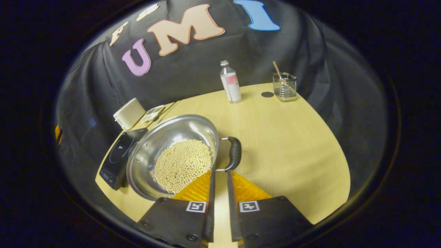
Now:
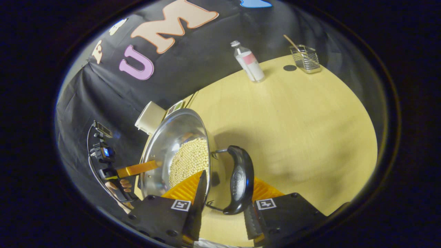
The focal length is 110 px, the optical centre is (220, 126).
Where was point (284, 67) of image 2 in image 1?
[262, 93]
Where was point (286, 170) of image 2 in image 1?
hidden
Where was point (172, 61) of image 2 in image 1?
[167, 65]
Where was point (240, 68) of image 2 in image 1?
[222, 87]
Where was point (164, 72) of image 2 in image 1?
[157, 74]
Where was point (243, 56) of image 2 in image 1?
[227, 76]
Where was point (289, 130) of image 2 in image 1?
[248, 147]
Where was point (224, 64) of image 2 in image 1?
[211, 80]
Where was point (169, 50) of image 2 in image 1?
[169, 54]
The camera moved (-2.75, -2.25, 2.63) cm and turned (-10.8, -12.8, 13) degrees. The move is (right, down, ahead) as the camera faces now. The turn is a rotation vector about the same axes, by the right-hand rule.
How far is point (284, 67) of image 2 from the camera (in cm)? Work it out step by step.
Same point in image 1: (262, 93)
Lens distortion: too large to triangulate
Depth: about 32.1 cm
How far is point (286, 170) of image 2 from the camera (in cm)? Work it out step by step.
Same point in image 1: hidden, so can't triangulate
Depth: about 17.4 cm
